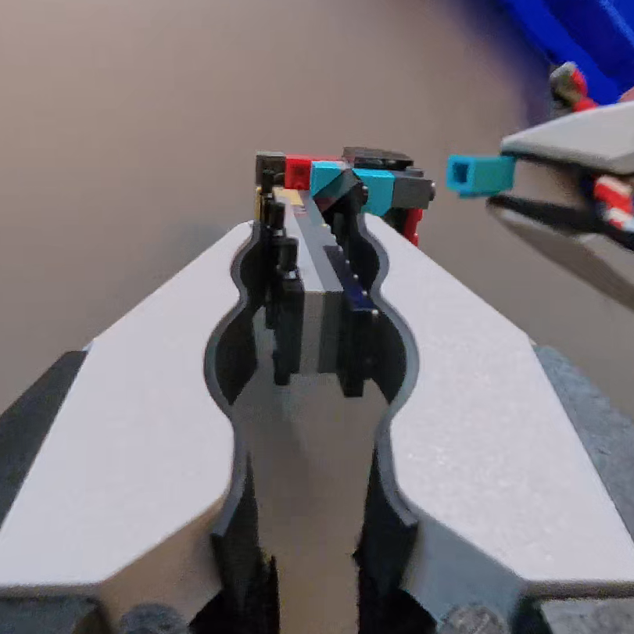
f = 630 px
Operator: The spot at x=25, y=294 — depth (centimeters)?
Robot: 14.3 centimeters
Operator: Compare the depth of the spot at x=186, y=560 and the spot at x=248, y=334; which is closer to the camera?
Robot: The spot at x=186, y=560
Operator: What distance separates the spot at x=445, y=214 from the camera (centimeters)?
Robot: 28.3 centimeters
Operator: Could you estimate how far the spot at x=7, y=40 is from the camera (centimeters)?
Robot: 15.4 centimeters
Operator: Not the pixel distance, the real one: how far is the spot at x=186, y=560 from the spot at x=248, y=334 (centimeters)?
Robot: 4.3 centimeters
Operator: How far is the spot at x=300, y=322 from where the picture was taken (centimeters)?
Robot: 10.9 centimeters
